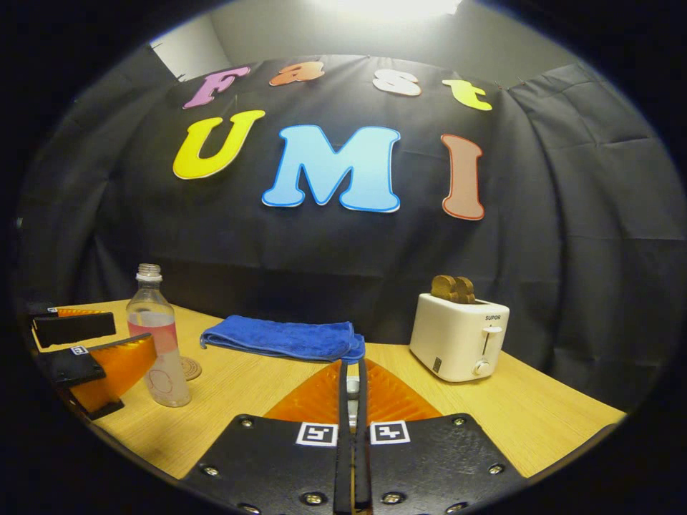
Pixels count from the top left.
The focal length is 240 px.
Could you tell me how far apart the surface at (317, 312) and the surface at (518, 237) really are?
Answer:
Approximately 634 mm
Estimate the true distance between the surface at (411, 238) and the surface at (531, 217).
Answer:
Approximately 423 mm
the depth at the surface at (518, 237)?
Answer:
Approximately 542 mm
